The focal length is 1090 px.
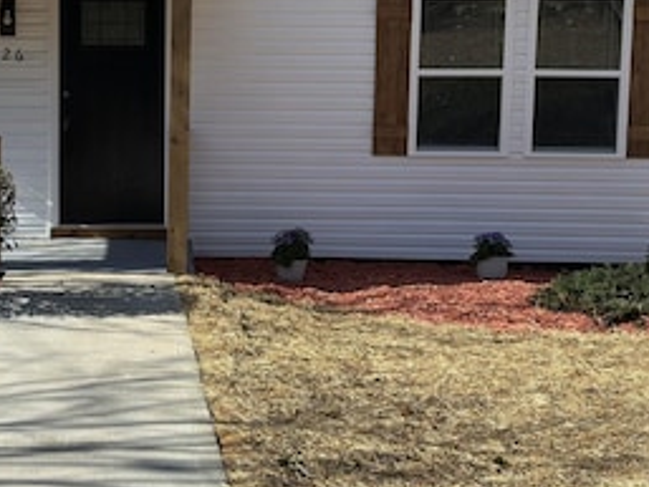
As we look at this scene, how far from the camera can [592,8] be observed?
9234 mm

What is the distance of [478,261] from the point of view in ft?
30.0

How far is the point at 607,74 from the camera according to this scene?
927cm

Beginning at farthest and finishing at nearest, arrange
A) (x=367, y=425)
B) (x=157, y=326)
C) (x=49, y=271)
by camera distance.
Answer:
(x=49, y=271), (x=157, y=326), (x=367, y=425)

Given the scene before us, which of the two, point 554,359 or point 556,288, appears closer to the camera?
point 554,359

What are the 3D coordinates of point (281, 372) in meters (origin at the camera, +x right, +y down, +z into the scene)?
(-0.24, 0.68, 5.92)

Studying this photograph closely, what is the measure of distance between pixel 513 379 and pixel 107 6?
4847 mm

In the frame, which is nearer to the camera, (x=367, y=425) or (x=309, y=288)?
(x=367, y=425)

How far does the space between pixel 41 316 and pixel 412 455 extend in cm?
286

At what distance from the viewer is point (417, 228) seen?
942cm

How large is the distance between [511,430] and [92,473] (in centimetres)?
197

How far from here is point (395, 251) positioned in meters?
9.43

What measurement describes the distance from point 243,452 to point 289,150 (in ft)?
15.8

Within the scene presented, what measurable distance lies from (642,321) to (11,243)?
468 centimetres

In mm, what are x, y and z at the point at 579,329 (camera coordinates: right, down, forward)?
(1624, 542, 7602)

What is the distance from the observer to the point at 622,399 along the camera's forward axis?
5887 mm

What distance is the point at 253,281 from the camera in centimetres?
856

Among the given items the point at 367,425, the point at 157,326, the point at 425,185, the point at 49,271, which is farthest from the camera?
the point at 425,185

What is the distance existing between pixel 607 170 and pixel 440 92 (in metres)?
1.49

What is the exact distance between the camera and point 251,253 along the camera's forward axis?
30.5ft

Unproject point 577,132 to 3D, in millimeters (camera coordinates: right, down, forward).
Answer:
(2030, -930, 9403)

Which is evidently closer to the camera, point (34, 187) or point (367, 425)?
point (367, 425)

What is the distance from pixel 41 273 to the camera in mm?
7805
